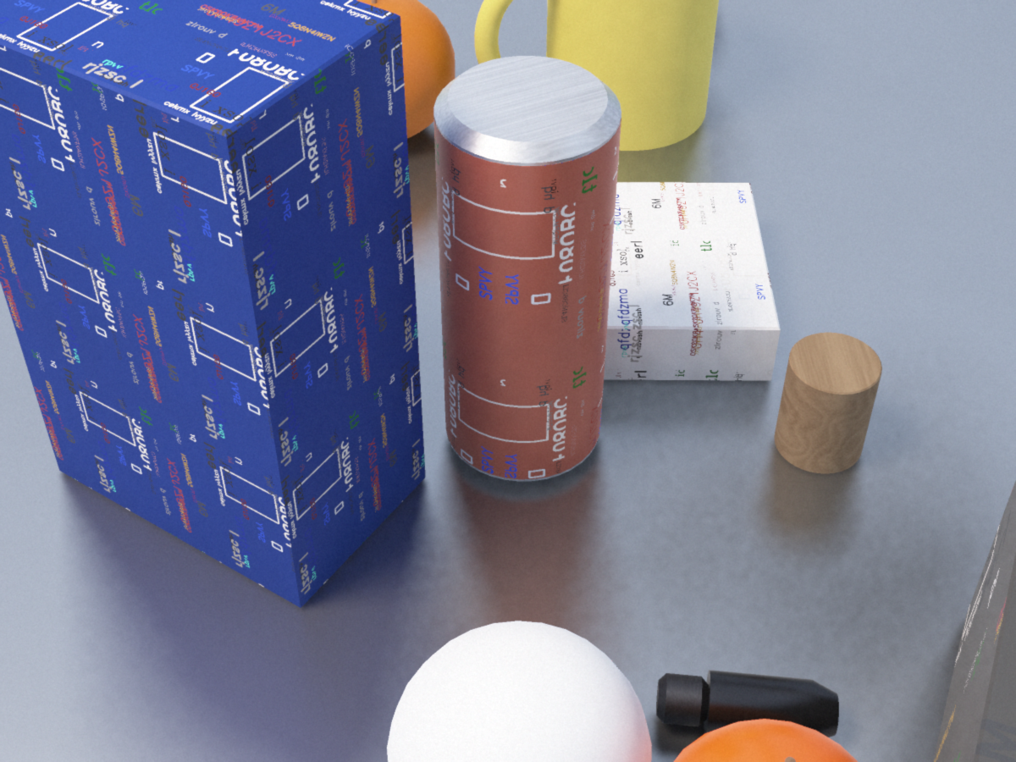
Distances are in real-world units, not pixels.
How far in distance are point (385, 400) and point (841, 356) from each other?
0.150m

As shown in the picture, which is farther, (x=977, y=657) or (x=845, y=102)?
(x=845, y=102)

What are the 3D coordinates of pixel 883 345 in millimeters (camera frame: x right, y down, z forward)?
(139, -13, 521)

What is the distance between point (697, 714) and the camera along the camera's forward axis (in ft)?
1.284

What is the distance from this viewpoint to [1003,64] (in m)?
0.667

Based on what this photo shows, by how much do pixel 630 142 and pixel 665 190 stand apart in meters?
0.069

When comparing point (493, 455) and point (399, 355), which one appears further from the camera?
point (493, 455)

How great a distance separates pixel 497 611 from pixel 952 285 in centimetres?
23.6

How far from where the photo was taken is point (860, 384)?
0.451 metres

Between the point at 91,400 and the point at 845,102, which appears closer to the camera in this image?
the point at 91,400

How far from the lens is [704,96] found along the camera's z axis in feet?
2.026

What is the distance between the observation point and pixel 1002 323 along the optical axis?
531 mm

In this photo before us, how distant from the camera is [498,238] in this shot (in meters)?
0.398

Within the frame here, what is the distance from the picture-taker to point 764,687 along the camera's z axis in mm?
391

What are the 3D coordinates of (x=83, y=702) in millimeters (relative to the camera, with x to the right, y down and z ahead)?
(-123, 93, 407)

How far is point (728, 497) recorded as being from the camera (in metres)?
0.466

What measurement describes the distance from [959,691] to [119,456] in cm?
25.7
